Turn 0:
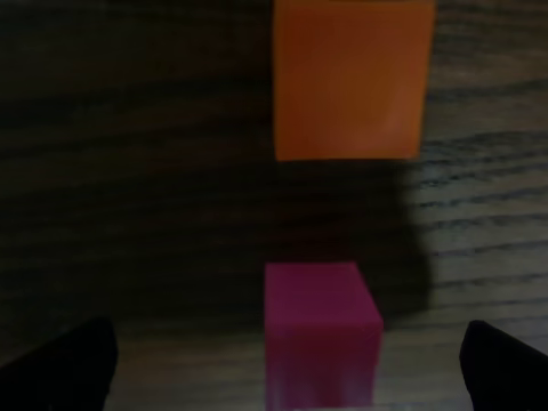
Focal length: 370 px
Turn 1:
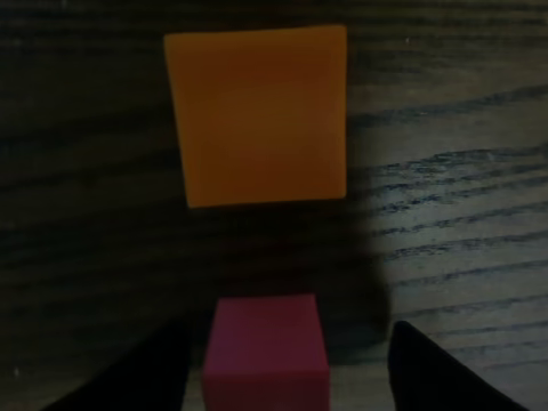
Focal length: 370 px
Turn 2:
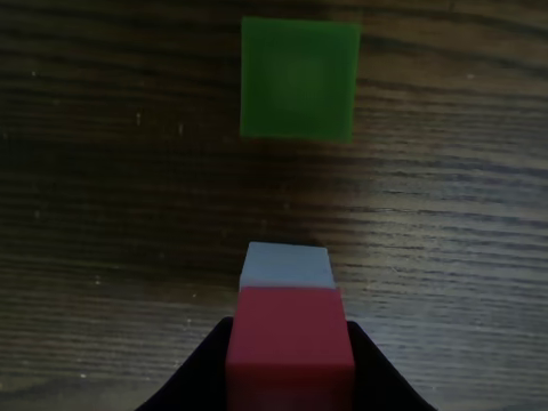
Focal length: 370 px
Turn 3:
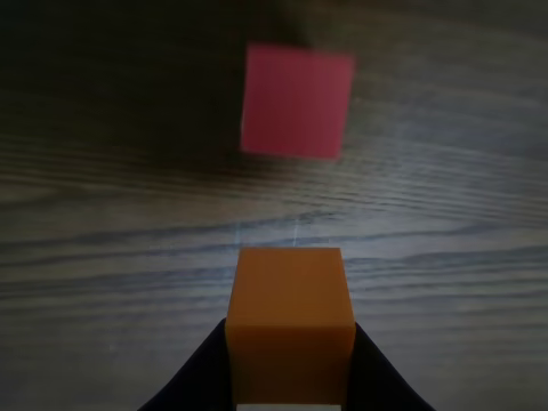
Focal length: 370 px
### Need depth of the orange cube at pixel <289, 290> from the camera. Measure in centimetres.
8.3

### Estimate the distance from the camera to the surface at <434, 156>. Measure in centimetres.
15.1

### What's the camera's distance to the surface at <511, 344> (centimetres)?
19.0

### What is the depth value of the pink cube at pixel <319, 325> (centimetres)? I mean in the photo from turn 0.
7.7

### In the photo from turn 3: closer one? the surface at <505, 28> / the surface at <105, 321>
surface at <505, 28>

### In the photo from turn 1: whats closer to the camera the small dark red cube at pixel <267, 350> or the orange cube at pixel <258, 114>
orange cube

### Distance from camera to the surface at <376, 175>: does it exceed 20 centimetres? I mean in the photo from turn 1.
Nope.

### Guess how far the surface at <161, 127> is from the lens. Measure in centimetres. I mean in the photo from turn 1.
8.1

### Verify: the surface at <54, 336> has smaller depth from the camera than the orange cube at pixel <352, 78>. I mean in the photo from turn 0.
Nope.

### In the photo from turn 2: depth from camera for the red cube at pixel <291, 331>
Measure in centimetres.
7.9

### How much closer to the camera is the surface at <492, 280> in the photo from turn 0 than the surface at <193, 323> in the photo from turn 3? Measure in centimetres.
7.1

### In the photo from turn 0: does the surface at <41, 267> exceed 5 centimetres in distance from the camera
Yep.

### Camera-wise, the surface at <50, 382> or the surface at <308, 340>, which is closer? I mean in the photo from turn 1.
surface at <308, 340>

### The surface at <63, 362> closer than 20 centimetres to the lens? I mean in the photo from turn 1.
Yep.

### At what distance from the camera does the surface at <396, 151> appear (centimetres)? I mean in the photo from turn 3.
15.0

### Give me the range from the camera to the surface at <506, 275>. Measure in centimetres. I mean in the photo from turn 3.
17.4

